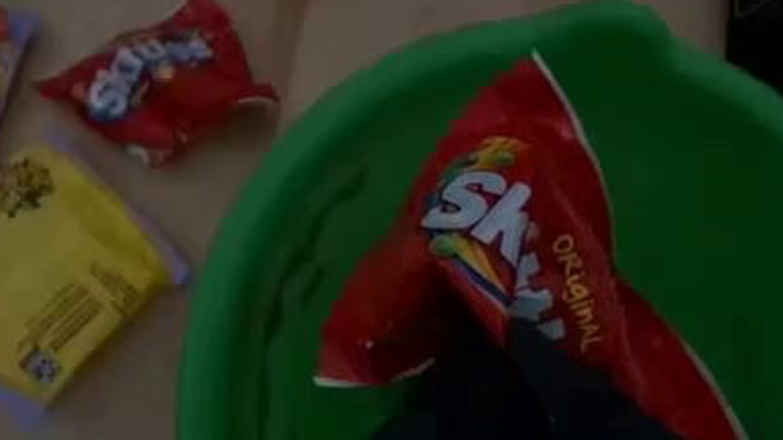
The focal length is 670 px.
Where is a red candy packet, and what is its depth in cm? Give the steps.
Position in the image: (163, 83)
Opposite edges: (93, 127), (240, 43)
Span in pixels = √((240 - 93)² + (127 - 43)²) = 169 px
Real span ≈ 6.4 cm
Distance from the camera = focal length · real span / span in pixels = 670 · 6.4 / 169 = 25.4 cm
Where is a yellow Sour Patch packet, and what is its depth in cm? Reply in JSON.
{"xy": [40, 266], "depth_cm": 23.4}
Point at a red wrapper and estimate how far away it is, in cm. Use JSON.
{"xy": [502, 237], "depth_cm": 10.5}
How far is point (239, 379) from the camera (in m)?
0.135
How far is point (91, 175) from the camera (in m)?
0.250
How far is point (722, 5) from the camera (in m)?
0.325
